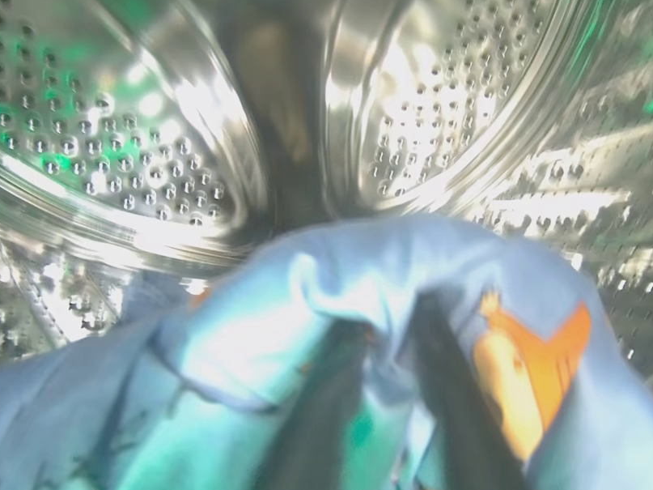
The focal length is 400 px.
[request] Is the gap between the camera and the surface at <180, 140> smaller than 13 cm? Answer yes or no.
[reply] no
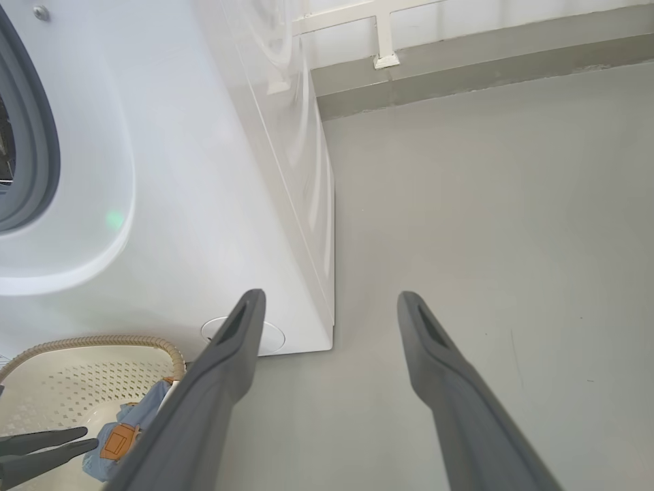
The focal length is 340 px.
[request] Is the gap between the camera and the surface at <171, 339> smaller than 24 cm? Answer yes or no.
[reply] no
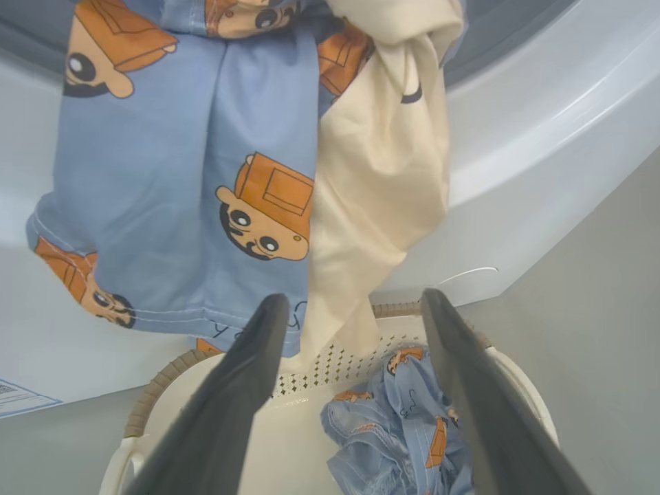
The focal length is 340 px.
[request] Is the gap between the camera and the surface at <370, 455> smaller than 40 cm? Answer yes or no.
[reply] yes
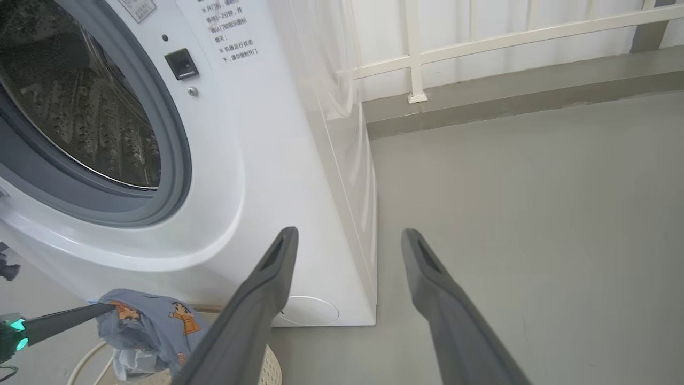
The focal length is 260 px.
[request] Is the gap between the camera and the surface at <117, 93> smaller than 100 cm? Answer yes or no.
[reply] yes
